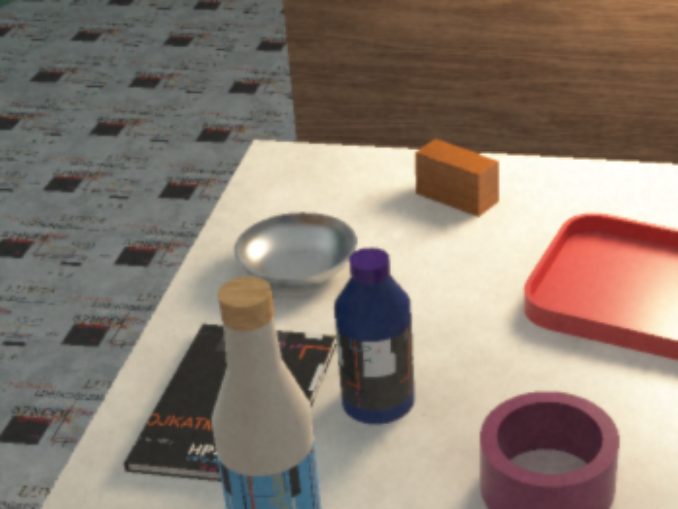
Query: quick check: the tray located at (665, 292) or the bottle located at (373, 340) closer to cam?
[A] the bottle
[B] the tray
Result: [A]
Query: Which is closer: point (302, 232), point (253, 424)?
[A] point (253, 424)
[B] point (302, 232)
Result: [A]
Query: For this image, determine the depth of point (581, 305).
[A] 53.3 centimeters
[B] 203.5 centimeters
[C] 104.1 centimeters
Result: [C]
